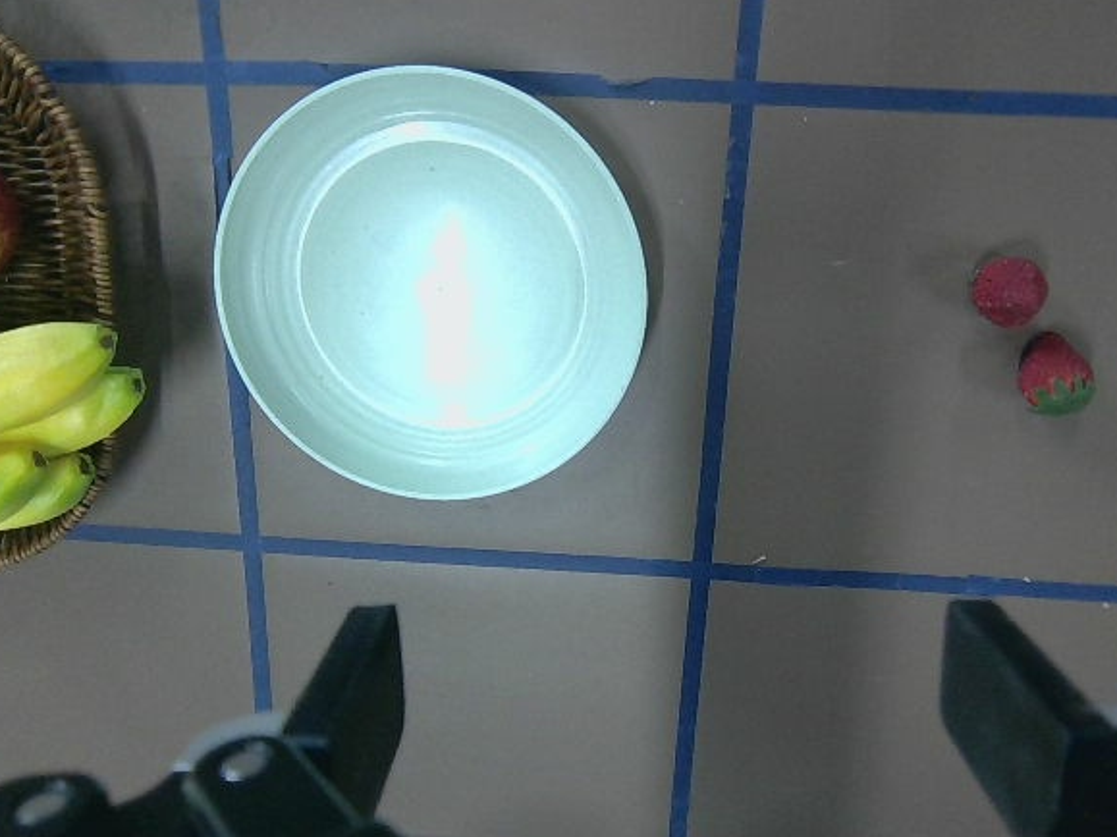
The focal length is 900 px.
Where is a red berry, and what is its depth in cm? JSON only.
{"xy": [1008, 288], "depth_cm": 39.9}
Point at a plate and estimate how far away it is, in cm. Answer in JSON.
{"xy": [429, 270], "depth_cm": 42.8}
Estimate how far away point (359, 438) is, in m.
0.447
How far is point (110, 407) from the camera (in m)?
0.390
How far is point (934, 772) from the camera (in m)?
0.506
